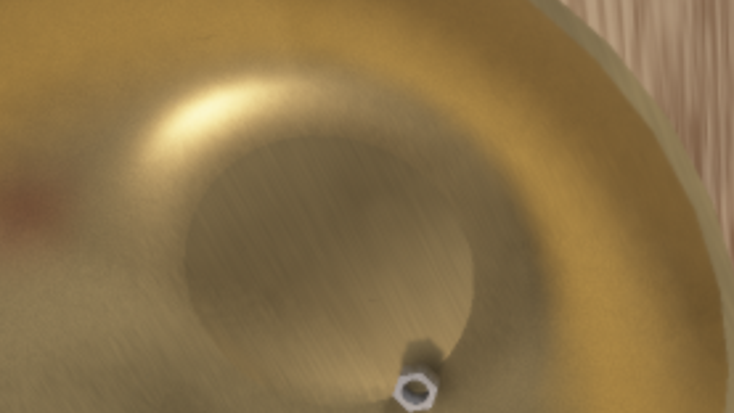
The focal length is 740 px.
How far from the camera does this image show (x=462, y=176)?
0.556 ft

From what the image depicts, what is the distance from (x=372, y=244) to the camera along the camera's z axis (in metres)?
0.181

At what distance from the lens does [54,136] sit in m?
0.174

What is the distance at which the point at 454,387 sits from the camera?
18.6 cm

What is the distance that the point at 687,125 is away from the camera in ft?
0.520
